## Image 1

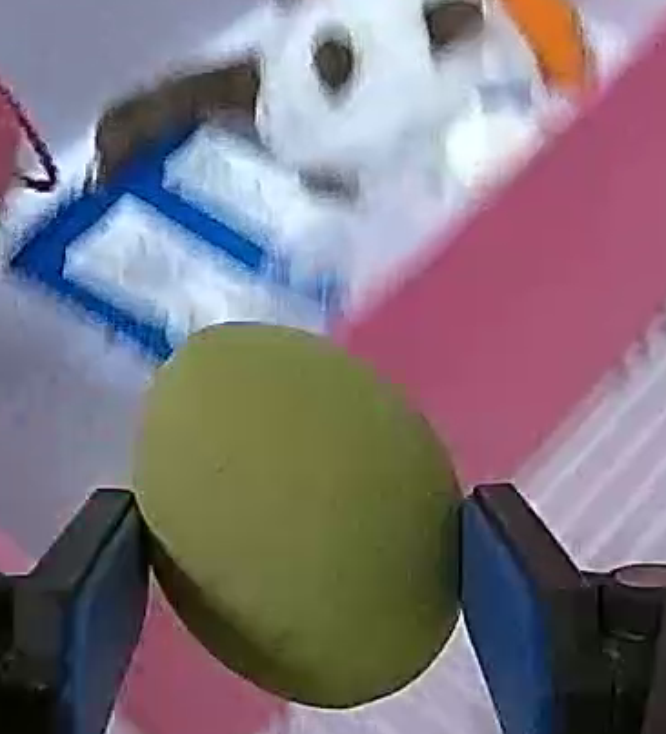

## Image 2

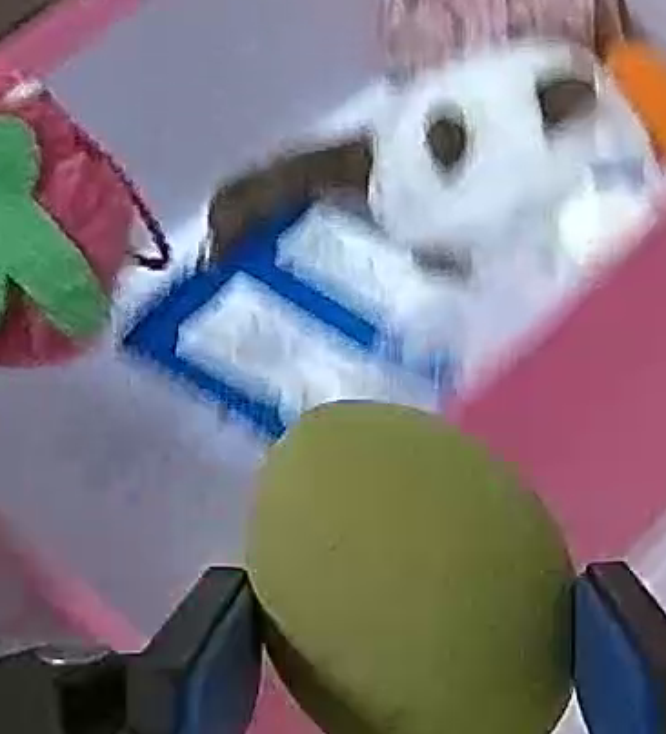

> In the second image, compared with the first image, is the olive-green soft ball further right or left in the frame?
right
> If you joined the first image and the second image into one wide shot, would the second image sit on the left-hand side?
yes
